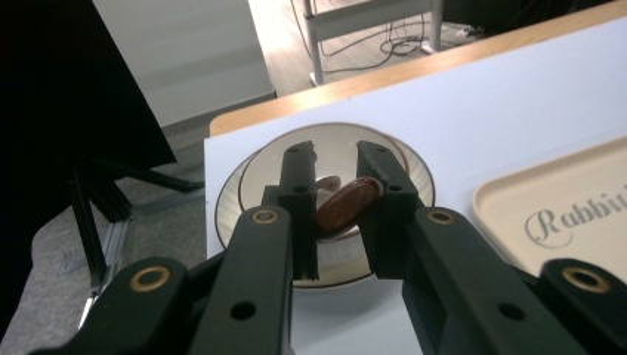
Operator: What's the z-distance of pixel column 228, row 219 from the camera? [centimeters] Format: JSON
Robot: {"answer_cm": 26.6}
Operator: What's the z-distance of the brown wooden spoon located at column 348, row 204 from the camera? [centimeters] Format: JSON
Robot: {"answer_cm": 8.6}
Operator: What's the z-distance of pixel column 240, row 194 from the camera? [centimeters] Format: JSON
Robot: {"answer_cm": 22.1}
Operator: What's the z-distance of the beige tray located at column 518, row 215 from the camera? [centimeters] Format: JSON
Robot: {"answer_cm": 25.1}
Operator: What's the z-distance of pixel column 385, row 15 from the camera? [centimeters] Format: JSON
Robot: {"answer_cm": 175.2}
